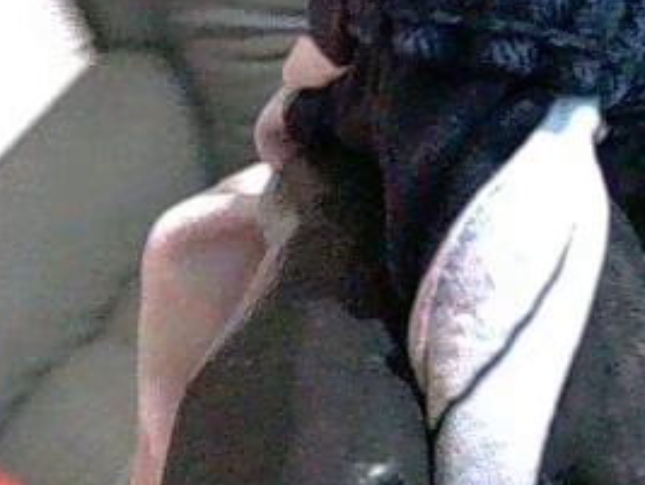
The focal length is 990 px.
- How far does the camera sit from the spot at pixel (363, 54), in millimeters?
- approx. 73 mm
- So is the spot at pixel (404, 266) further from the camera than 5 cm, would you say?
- yes
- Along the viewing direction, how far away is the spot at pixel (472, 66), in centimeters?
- approx. 6.1 cm
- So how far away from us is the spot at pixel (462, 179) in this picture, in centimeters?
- approx. 6.1 cm
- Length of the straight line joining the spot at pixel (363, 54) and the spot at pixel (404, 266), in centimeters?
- approx. 1.8 cm
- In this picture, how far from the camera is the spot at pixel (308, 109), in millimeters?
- approx. 91 mm
